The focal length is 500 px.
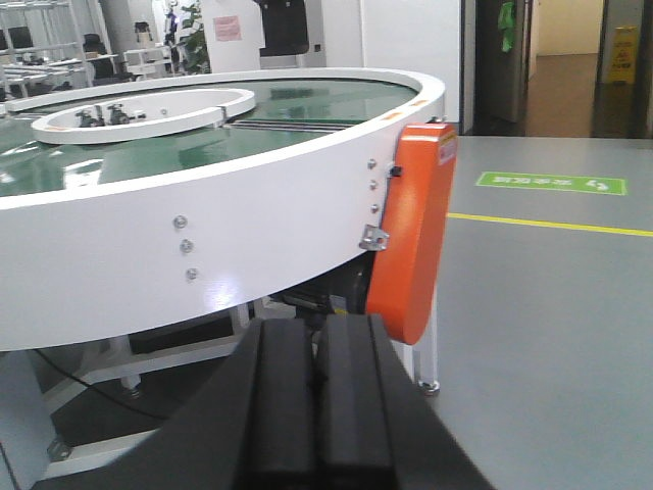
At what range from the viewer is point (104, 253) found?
730mm

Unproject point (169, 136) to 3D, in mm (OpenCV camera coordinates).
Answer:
(-361, -207, 1227)

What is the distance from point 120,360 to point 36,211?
843mm

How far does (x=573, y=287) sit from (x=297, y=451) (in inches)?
80.31

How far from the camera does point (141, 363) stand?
1405 mm

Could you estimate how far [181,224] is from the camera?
752 millimetres

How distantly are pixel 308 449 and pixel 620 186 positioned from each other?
10.264ft

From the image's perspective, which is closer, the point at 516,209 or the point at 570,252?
the point at 570,252

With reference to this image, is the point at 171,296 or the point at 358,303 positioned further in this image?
the point at 358,303

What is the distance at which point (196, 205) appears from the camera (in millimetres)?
753

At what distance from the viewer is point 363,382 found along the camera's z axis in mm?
95

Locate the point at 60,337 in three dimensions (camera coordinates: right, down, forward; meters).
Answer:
(-0.385, 0.174, 0.756)

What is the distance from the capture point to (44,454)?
106.7 cm

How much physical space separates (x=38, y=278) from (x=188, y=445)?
750 mm

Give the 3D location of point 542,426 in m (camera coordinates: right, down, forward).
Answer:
(0.571, 0.522, 1.292)

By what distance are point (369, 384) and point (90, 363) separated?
4.965ft

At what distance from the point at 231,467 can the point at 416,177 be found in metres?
0.916

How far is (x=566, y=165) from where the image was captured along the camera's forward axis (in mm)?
3138

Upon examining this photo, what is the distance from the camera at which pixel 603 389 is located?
139.0 cm

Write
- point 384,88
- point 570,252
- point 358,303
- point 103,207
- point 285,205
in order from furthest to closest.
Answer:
1. point 570,252
2. point 384,88
3. point 358,303
4. point 285,205
5. point 103,207

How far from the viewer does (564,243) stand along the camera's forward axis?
2201 mm

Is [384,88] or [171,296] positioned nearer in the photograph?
[171,296]

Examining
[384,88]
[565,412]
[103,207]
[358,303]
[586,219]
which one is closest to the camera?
[103,207]
